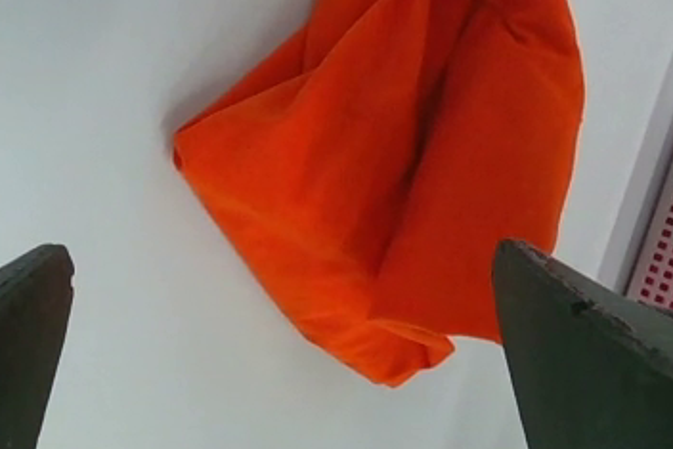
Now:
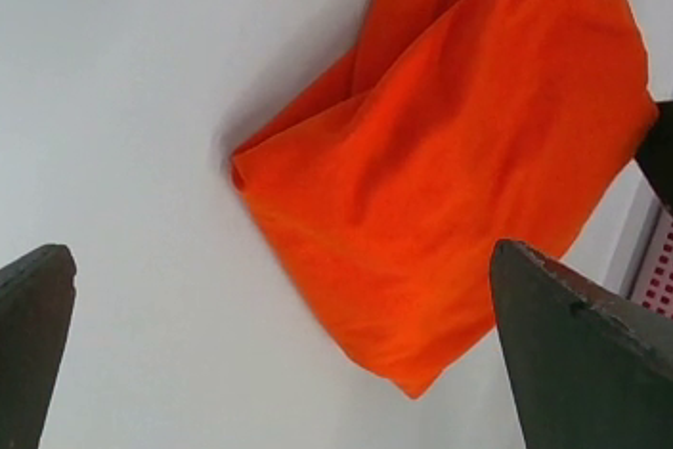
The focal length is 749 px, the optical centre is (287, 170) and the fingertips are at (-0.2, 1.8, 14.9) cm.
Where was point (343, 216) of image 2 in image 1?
[288, 198]
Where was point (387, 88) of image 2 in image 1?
[333, 63]
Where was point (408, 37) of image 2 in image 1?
[359, 11]
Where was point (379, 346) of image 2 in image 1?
[342, 334]
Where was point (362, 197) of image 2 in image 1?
[307, 177]
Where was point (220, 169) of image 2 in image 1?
[164, 149]
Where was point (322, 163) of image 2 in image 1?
[263, 143]
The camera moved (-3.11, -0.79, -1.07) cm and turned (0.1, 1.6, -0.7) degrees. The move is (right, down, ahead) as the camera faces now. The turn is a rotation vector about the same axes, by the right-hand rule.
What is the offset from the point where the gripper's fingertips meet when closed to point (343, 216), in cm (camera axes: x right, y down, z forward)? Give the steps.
Match in image 1: (288, 198)
Lens distortion: small
With the camera's turn undone = (288, 198) rotated by (-0.1, -1.6, 0.7) degrees = (267, 199)
Disparity in x = 267 - 343 = -76 px
Pixels from centre = 267 - 287 = -20 px
Depth = (focal length × move right - pixels from centre × move ahead) / disparity = (749 × (-3.11) - (-20) × (-1.07)) / (-76) = (-2329.39 - 21.4) / (-76) = -2350.79 / (-76) = 30.9 cm
Right of the camera = (x - centre x) × depth / focal length = (343 - 287) × 30.9 / 749 = 2.3 cm
Down from the camera = (y - centre y) × depth / focal length = (216 - 170) × 30.9 / 749 = 1.9 cm
From the fingertips = (right, down, depth) - fingertips = (2.3, 1.9, 30.9) - (-0.2, 1.8, 14.9) = (2.5, 0.1, 16.0) cm
Between the fingers? no
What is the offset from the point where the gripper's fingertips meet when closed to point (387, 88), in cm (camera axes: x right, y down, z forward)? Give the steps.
Match in image 1: (333, 63)
Lens distortion: small
With the camera's turn undone = (333, 63) rotated by (-0.1, -1.6, 0.7) degrees = (313, 65)
Disparity in x = 313 - 387 = -74 px
Pixels from centre = 313 - 287 = 26 px
Depth = (focal length × move right - pixels from centre × move ahead) / disparity = (749 × (-3.11) - 26 × (-1.07)) / (-74) = (-2329.39 - (-27.82)) / (-74) = -2301.57 / (-74) = 31.1 cm
Right of the camera = (x - centre x) × depth / focal length = (387 - 287) × 31.1 / 749 = 4.2 cm
Down from the camera = (y - centre y) × depth / focal length = (88 - 170) × 31.1 / 749 = -3.4 cm
From the fingertips = (right, down, depth) - fingertips = (4.2, -3.4, 31.1) - (-0.2, 1.8, 14.9) = (4.4, -5.2, 16.2) cm
Between the fingers? no
